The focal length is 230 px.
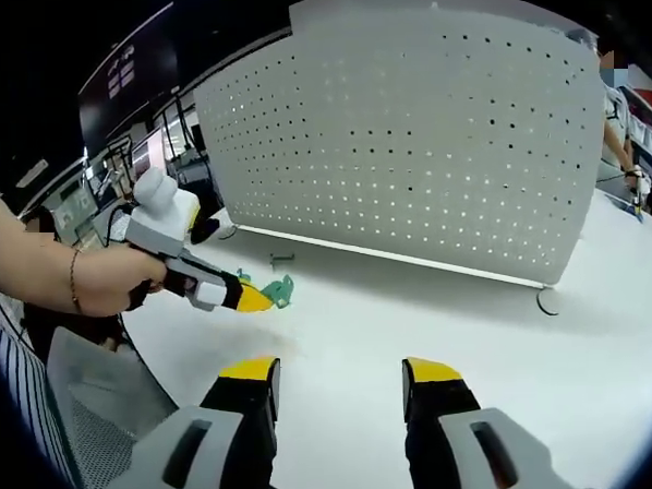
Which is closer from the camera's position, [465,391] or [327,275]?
[465,391]

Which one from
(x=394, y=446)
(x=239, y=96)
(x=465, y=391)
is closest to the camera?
(x=465, y=391)

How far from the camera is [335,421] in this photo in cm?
18.3

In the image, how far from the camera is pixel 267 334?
0.956ft

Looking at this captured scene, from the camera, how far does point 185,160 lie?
2847 millimetres

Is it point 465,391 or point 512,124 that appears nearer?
point 465,391

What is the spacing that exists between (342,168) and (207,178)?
2.564 meters

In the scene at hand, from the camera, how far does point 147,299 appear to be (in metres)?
0.393

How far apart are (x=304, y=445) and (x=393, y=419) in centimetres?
9.3

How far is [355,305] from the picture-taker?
1.018ft

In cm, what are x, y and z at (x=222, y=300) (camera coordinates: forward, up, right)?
(21.1, -5.6, -10.4)

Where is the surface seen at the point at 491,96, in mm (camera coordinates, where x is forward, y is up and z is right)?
(166, 168, 179)

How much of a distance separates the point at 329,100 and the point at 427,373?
0.319 m

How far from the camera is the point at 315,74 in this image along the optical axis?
0.255 meters

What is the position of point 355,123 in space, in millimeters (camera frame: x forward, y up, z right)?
(276, 161, 38)

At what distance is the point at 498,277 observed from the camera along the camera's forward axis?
28.3cm

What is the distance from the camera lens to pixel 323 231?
0.424 metres

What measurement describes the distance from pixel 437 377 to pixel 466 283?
279 mm

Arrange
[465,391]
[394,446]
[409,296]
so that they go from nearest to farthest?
[465,391], [394,446], [409,296]

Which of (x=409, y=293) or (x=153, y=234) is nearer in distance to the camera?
(x=153, y=234)

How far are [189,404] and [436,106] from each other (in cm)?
47.7

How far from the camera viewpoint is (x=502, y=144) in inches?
7.51

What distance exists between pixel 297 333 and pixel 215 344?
127 millimetres
